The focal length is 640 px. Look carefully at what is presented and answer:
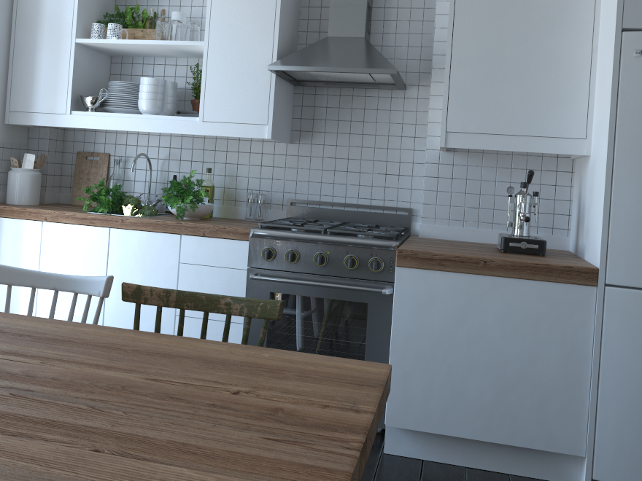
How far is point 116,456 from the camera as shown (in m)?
1.01

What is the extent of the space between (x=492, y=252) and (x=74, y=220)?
2113 millimetres

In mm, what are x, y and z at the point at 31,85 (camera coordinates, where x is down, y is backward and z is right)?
(-866, -3508, -1623)

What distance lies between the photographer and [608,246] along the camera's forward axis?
2.52 meters

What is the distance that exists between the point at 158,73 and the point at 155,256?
3.86ft

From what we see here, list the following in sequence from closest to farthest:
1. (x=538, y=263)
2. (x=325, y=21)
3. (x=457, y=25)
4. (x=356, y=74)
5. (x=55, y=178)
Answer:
(x=538, y=263) → (x=457, y=25) → (x=356, y=74) → (x=325, y=21) → (x=55, y=178)

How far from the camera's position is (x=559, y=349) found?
2.59 m

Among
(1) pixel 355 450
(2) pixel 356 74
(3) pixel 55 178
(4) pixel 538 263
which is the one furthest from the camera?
(3) pixel 55 178

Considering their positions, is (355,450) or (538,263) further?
(538,263)

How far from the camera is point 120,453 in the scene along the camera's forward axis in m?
1.02

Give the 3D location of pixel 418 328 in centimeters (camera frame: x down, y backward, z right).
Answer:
(36, -271, 40)

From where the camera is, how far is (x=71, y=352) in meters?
1.50

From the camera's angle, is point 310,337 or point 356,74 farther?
point 356,74

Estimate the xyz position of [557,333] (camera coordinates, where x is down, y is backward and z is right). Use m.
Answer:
(0.36, -2.59, 0.93)

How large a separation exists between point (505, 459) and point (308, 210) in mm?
1592

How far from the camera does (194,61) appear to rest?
3.69 m

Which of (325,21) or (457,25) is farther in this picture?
(325,21)

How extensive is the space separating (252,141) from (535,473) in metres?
2.18

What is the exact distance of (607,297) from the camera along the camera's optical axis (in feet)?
8.31

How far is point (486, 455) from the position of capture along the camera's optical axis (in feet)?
9.05

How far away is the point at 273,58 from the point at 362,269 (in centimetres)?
118

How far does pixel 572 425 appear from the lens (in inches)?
103

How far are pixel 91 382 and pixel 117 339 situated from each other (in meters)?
0.32
